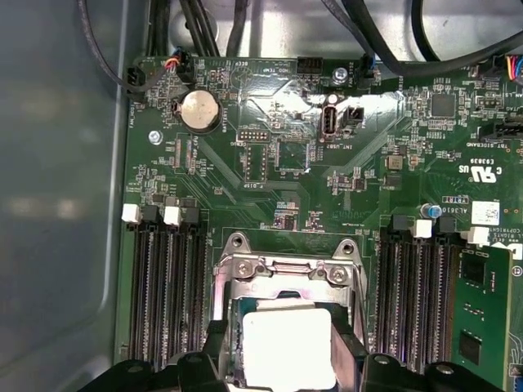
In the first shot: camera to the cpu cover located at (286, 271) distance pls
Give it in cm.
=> 15.9 centimetres
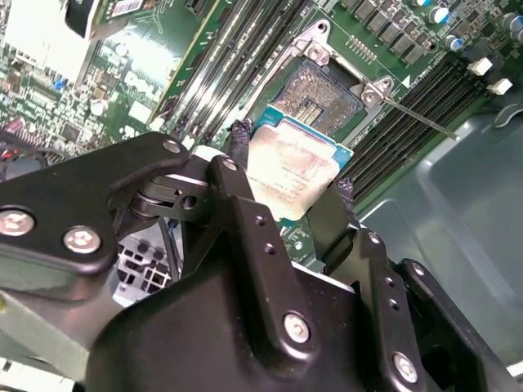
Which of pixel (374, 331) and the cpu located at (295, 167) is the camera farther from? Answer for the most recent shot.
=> the cpu located at (295, 167)
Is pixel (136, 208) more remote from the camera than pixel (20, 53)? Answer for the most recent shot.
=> no
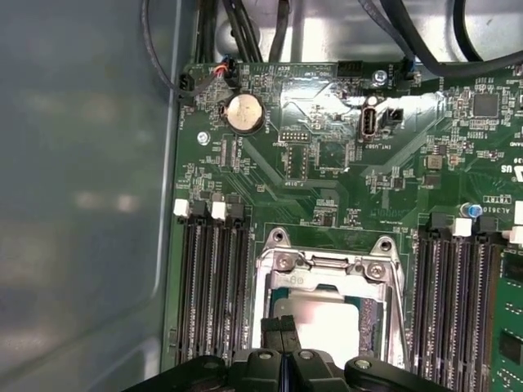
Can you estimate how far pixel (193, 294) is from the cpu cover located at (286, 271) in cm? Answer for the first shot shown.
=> 4.9 centimetres
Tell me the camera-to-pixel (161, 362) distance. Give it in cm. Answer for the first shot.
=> 16.6 centimetres
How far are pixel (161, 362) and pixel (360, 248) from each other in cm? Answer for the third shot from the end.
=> 11.8 centimetres
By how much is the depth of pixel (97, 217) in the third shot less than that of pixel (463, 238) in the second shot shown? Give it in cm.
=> 5.6 centimetres
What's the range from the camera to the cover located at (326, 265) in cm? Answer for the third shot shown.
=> 16.6 centimetres
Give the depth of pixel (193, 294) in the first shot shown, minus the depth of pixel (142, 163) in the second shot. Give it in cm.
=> 7.6 centimetres
